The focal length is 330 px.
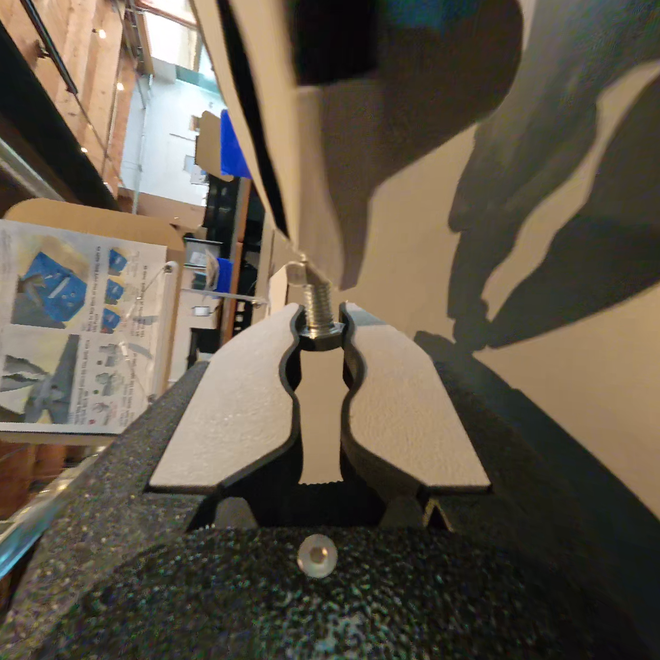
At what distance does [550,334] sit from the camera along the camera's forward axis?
0.313ft

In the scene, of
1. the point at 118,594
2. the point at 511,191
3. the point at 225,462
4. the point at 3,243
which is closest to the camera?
the point at 118,594

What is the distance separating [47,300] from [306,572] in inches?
22.20

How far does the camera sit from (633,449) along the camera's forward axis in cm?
7.4

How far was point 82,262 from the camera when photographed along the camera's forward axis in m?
0.456

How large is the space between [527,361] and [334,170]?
0.263 feet

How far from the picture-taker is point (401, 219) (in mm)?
181

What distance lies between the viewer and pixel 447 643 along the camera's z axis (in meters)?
0.040

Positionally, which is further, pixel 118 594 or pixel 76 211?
pixel 76 211

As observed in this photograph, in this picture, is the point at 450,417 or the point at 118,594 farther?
the point at 450,417

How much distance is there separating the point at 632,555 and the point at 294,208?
108mm

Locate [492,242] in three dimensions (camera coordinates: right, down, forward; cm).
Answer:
(5.8, -3.2, 12.0)

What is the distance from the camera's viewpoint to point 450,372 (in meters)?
0.091

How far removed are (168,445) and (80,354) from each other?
0.502 metres

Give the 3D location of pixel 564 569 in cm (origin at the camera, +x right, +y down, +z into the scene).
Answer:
(3.7, 3.8, 5.1)

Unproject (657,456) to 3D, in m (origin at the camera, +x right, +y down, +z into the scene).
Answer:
(0.069, 0.027, 0.070)

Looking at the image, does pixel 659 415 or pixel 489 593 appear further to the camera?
pixel 659 415

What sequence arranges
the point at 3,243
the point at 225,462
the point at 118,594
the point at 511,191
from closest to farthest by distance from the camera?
the point at 118,594
the point at 225,462
the point at 511,191
the point at 3,243

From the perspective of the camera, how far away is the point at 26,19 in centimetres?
387.1

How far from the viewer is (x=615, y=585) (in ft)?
0.239

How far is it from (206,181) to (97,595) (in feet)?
16.945

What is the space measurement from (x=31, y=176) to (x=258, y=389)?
4.611 m

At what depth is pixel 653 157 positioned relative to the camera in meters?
0.079
